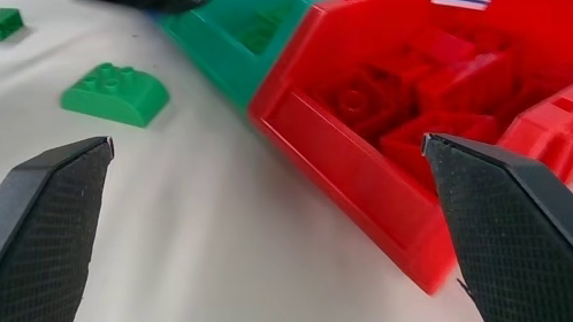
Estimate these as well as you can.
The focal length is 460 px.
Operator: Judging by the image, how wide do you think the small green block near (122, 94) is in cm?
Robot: The estimated width of the small green block near (122, 94) is 3.4 centimeters.
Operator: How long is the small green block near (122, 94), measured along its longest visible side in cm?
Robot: In real life, the small green block near (122, 94) is about 5.7 centimeters long.
